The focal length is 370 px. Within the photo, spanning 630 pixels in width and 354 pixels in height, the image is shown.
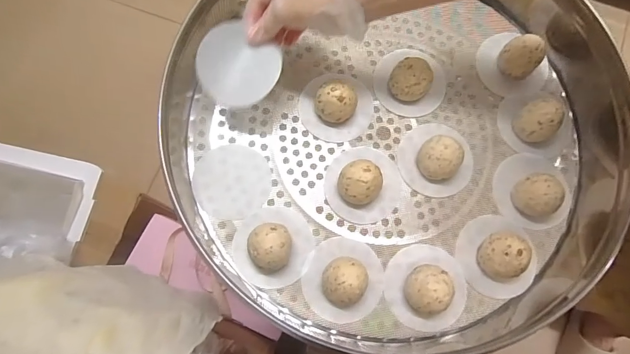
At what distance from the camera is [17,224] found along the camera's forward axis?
706 millimetres

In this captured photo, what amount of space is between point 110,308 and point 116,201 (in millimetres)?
405

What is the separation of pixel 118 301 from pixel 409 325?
1.191 ft

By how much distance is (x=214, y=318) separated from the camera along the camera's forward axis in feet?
1.664

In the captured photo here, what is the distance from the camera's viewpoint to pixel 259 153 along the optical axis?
0.467m

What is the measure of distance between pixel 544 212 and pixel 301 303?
0.304 metres

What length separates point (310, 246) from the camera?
0.443m

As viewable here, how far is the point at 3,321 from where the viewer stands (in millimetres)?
401

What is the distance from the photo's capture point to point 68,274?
47.9 centimetres

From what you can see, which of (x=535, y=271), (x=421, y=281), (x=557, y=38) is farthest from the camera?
(x=557, y=38)

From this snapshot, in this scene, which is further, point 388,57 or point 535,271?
point 388,57

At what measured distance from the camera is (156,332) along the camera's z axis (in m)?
0.451

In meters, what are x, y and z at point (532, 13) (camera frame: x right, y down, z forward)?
(0.300, -0.226, 0.504)

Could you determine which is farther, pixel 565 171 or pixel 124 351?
pixel 565 171

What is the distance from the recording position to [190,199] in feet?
1.475

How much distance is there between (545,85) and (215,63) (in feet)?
1.415

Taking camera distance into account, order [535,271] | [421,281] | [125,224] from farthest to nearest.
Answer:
[125,224] → [535,271] → [421,281]

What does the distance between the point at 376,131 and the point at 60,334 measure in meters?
0.438

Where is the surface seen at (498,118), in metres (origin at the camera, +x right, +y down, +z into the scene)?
(0.243, -0.077, 0.485)

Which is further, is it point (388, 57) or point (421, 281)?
point (388, 57)

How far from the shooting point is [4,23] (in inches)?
47.34

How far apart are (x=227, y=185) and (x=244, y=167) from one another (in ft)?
0.101

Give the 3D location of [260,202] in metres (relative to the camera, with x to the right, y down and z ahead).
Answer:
(-0.069, 0.032, 0.459)
